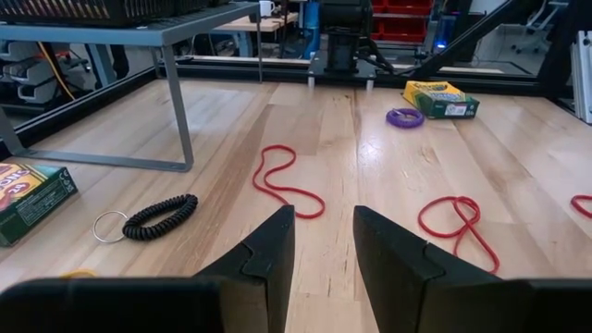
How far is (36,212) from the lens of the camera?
0.793 ft

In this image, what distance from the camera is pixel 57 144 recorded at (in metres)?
0.361

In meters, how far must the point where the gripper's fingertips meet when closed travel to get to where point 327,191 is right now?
0.178

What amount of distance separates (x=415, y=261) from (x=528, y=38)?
4.630m

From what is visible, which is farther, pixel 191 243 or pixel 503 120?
pixel 503 120

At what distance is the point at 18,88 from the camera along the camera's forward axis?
2.228 metres

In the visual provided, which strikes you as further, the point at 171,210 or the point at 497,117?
the point at 497,117

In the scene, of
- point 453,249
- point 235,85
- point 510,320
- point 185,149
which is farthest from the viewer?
point 235,85

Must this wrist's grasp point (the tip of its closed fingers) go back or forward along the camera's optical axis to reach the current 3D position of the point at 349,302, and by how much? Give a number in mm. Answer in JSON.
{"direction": "forward", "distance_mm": 80}

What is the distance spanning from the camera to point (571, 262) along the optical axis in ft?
0.714

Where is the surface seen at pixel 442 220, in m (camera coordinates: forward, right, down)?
(0.254, 0.123, 0.044)

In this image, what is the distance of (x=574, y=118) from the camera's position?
0.446 metres

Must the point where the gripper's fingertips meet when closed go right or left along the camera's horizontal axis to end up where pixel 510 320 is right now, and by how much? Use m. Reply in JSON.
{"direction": "right", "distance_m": 0.017}

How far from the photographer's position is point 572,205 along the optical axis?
0.895 ft

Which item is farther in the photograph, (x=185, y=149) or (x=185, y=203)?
(x=185, y=149)

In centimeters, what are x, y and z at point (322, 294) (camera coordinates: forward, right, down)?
(19.4, 1.6, 8.2)

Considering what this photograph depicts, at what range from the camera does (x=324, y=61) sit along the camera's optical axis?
0.595 metres

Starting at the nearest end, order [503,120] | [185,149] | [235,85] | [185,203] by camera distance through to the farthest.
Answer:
1. [185,203]
2. [185,149]
3. [503,120]
4. [235,85]

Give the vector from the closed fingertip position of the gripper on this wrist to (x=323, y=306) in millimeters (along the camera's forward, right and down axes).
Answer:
(77, 5, 67)

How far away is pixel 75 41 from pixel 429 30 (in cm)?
396.3

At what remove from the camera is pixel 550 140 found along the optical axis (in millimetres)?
385

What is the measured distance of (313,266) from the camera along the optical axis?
21.3 cm

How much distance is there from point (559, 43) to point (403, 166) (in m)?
0.397

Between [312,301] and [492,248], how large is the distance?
14.8cm

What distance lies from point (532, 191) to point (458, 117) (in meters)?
0.178

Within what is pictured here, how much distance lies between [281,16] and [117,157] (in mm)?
1948

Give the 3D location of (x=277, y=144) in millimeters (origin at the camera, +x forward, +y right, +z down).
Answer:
(365, -25, -30)
